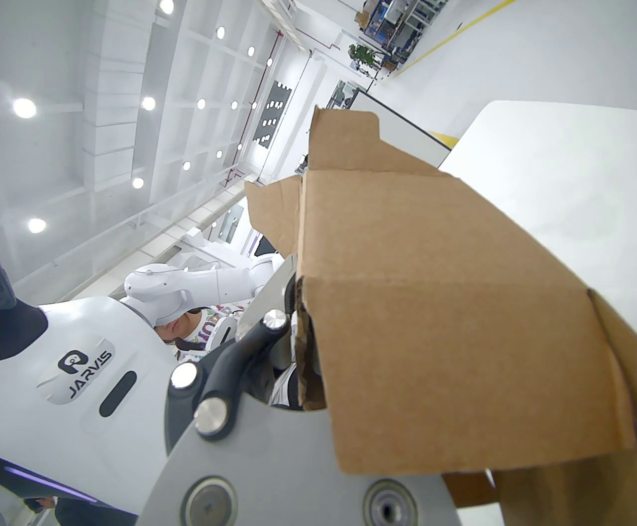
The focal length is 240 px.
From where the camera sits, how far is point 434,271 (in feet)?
0.19

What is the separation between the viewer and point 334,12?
4657 millimetres

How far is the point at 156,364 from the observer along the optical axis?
397 millimetres

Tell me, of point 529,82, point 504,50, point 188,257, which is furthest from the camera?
point 188,257

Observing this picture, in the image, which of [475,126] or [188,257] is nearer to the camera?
[475,126]

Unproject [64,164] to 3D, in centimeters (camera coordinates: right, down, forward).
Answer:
(-410.4, -141.7, 367.1)

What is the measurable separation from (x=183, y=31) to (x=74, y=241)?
4.18 m

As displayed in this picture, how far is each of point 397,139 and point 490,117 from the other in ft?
3.93

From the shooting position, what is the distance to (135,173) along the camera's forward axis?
15.434ft

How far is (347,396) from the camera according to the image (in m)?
0.05

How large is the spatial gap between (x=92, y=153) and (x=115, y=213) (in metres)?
1.13

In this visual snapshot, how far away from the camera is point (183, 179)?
576.5 cm

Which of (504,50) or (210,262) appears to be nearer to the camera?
(504,50)

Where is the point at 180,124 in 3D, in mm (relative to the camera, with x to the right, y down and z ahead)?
(-2763, -2652, 4897)

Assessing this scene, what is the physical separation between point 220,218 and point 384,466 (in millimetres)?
6730

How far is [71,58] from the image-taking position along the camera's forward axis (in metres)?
2.92

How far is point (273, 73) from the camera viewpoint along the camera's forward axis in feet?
20.32

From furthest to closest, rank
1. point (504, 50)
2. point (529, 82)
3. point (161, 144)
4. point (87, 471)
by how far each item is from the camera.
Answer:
point (161, 144), point (504, 50), point (529, 82), point (87, 471)

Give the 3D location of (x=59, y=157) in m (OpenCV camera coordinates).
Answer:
(-4.075, -1.500, 3.550)

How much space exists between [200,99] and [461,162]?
610.7 centimetres

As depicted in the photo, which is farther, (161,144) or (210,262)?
(210,262)

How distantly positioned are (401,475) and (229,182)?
751.9cm

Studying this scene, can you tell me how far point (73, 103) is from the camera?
3.31 metres
